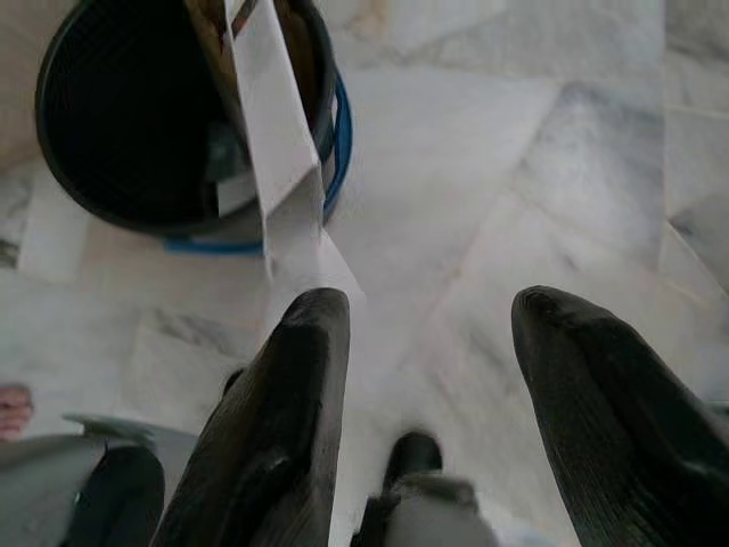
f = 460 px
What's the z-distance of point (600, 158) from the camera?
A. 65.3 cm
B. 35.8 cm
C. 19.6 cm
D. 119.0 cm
A
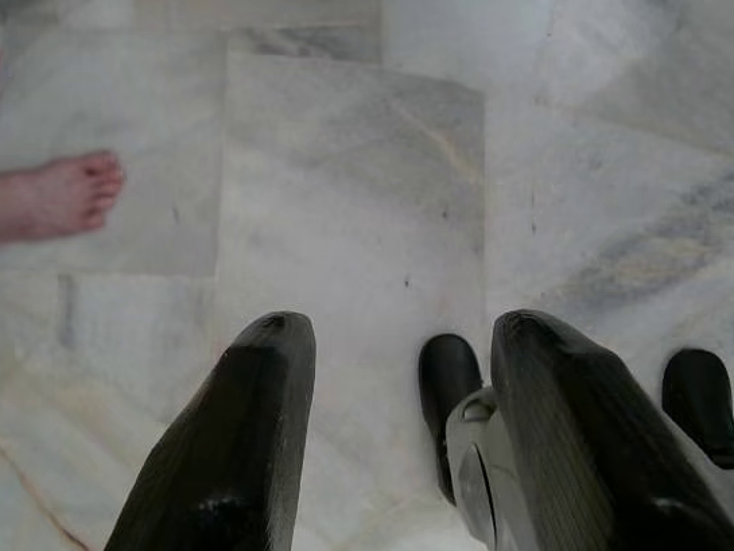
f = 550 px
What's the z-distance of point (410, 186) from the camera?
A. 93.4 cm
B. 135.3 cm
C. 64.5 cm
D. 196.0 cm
C
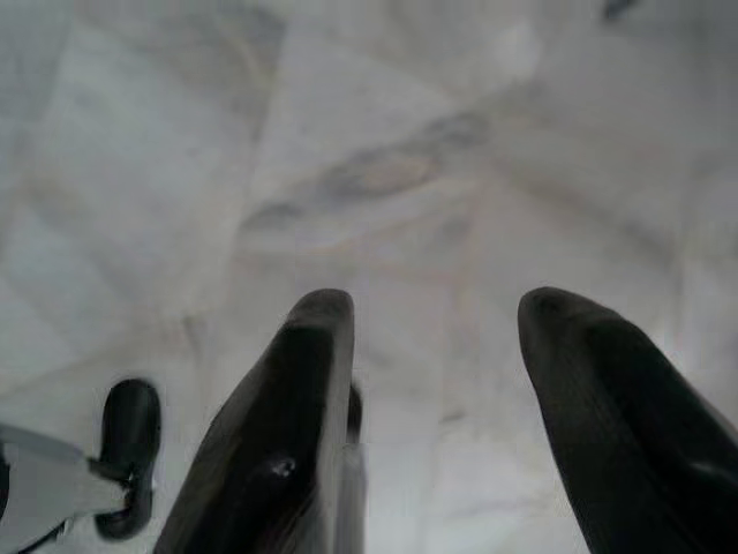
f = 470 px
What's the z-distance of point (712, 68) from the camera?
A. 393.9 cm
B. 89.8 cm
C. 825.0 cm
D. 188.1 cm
B
